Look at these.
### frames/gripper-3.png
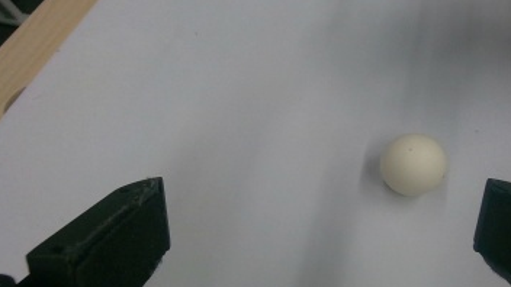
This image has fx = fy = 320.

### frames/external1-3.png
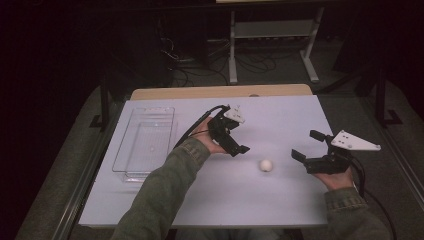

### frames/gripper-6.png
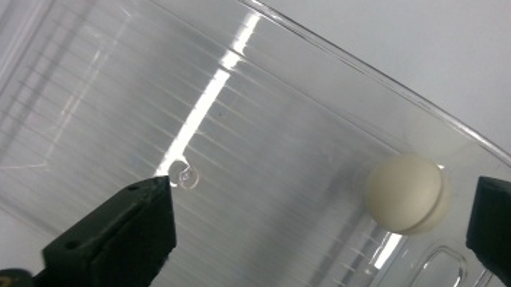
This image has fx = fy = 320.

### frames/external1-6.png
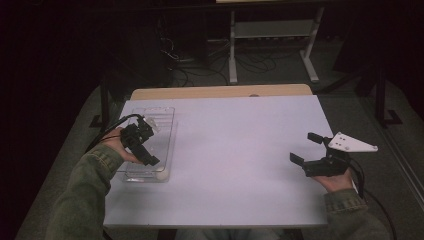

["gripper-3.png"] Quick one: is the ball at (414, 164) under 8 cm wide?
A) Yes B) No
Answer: A) Yes
